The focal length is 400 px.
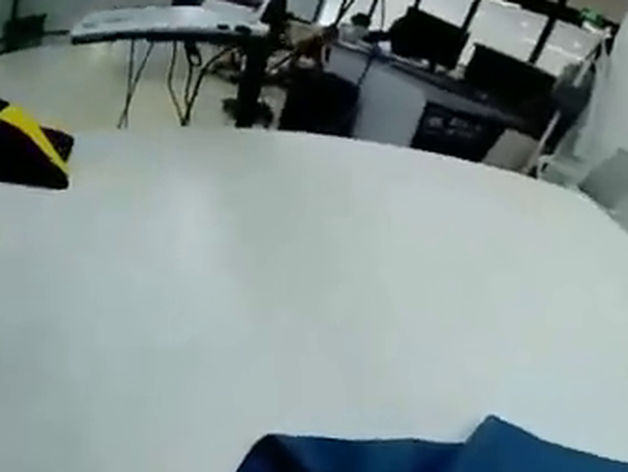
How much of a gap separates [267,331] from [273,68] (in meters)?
4.341

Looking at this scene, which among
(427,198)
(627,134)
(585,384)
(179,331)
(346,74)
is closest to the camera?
(179,331)

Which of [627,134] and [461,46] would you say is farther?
[461,46]

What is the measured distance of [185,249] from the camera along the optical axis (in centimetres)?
26.4

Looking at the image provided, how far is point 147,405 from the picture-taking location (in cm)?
16.0

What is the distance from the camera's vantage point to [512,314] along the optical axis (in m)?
0.293

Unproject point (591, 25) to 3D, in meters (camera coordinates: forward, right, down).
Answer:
(2.507, 2.232, -2.036)

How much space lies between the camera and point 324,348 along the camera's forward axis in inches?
8.47

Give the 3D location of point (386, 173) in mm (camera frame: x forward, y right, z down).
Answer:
(479, 86, -78)

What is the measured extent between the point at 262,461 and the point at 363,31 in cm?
335.9

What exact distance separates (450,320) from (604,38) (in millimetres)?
2540

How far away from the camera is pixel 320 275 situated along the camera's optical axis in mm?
273

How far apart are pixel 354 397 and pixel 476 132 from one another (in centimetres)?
223.1

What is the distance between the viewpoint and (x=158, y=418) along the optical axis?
0.511 feet

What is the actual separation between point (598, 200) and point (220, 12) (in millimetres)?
1946

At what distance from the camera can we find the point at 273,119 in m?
3.143

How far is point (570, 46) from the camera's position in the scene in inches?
106.90

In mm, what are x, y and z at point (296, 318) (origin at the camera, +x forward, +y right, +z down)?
(231, -11, 48)

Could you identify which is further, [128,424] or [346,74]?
[346,74]

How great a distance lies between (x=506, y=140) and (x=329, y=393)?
2387mm

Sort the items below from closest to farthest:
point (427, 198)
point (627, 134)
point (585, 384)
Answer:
point (585, 384) → point (427, 198) → point (627, 134)

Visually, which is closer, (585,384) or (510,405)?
(510,405)

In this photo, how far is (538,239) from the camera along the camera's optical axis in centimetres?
45.8
